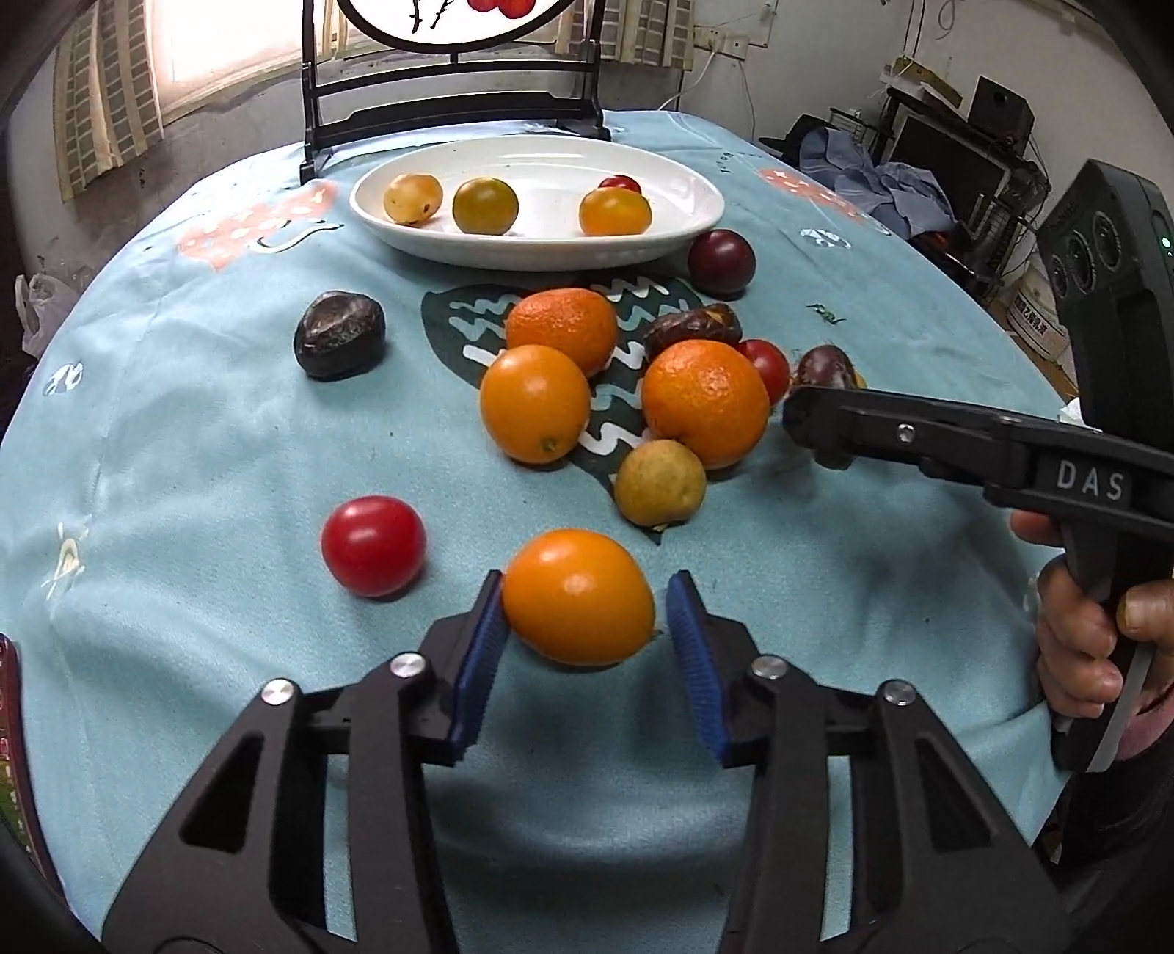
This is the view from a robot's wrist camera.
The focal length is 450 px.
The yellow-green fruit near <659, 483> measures 2.9cm across.
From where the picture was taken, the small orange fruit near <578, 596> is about 10.0cm away.
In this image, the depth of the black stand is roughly 40.2cm.
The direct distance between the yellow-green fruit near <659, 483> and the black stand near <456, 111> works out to 53.9cm.
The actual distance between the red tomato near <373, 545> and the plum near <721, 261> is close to 21.7cm.
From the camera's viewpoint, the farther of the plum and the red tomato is the plum.
